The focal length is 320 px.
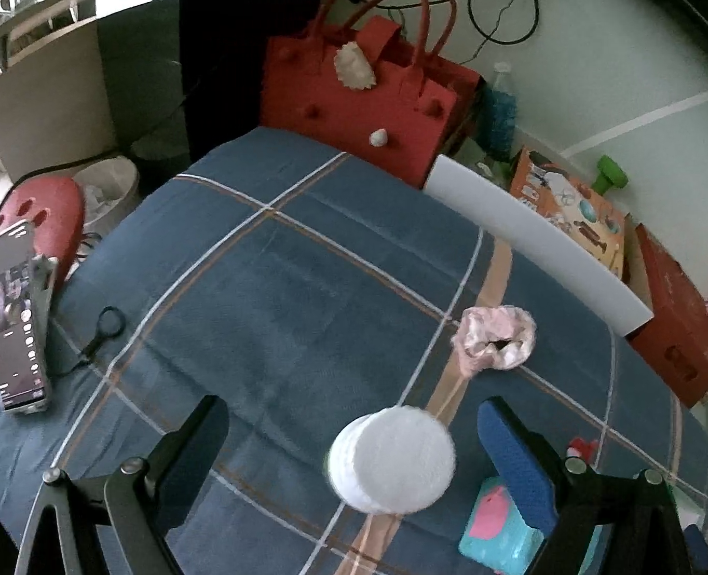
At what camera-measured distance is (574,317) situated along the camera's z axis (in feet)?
1.064

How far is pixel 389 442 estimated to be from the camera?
0.125 m

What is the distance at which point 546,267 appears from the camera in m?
0.381

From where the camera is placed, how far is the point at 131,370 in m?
0.195

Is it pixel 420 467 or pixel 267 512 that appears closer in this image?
pixel 420 467

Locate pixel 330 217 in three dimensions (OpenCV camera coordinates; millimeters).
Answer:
(-23, -70, 315)

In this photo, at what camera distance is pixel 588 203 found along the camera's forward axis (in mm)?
417

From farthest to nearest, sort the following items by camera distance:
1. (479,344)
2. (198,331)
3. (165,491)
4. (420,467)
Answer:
1. (479,344)
2. (198,331)
3. (420,467)
4. (165,491)

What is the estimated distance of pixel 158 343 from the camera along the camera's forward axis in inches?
8.30

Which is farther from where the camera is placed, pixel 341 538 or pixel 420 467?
pixel 341 538

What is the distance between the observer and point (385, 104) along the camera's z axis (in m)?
0.372

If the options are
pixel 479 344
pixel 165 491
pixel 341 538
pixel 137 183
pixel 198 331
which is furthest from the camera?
pixel 137 183

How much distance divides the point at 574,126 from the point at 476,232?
0.409m

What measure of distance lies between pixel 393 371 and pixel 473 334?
77 millimetres

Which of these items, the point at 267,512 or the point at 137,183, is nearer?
the point at 267,512

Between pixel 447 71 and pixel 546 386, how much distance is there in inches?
16.50

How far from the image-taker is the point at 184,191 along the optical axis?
30.0 centimetres

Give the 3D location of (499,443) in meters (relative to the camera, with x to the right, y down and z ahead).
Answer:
(0.047, 0.050, 0.087)

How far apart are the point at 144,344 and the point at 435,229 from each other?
307 millimetres

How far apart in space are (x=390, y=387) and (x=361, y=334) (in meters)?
0.048

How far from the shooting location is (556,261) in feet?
1.210

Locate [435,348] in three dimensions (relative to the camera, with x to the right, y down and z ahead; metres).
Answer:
(0.069, 0.051, 0.262)

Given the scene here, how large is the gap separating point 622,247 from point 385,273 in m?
0.437
